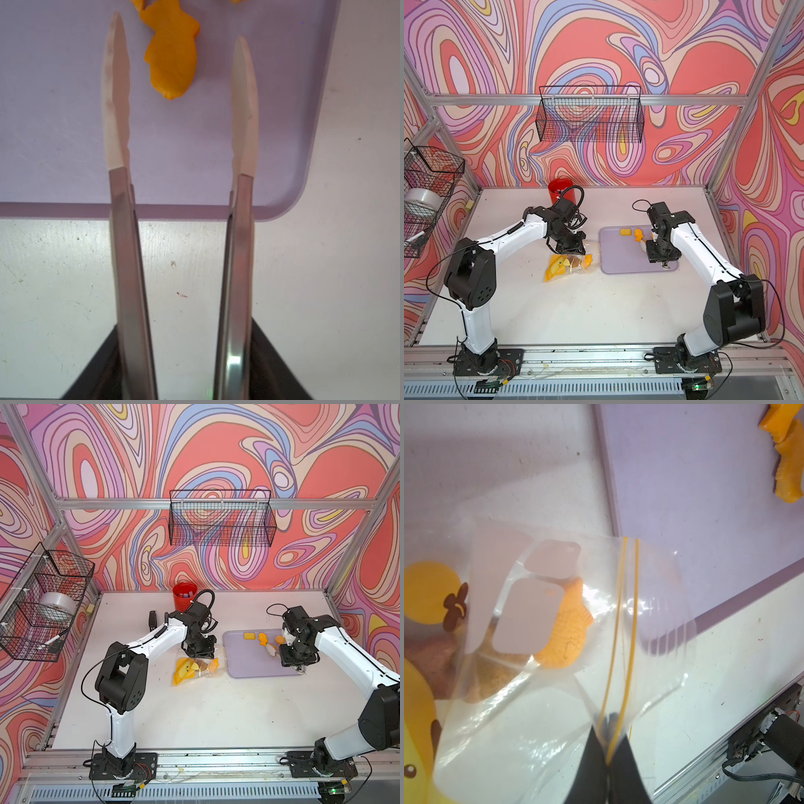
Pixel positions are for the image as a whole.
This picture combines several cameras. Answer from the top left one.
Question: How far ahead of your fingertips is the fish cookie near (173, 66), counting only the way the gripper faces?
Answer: 10.9 centimetres

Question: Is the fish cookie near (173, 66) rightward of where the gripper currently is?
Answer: nope

